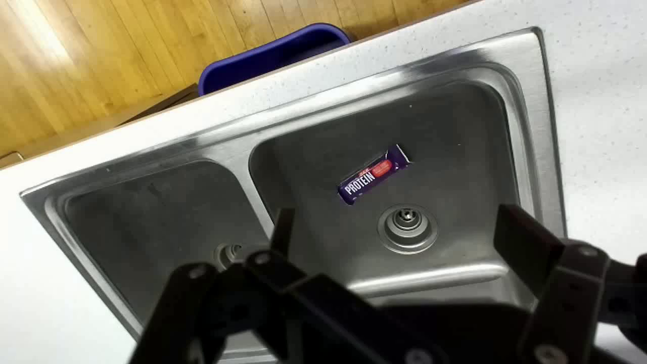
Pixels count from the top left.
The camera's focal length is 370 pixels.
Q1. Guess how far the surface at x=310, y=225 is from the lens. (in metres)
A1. 0.71 m

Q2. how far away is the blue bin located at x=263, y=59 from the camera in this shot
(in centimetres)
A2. 84 cm

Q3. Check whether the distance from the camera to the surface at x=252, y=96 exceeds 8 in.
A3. yes

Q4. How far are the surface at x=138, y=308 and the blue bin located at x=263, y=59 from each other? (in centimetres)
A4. 60 cm

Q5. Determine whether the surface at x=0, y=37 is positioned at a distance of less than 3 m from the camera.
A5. yes

